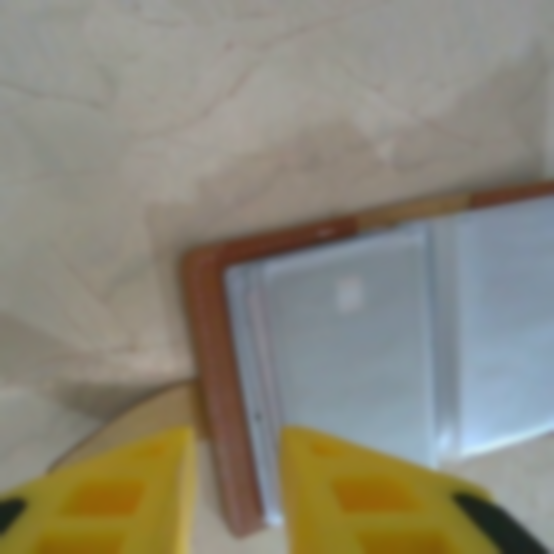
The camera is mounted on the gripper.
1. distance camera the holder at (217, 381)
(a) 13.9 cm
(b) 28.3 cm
a
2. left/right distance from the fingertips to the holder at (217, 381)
0.6 cm left.
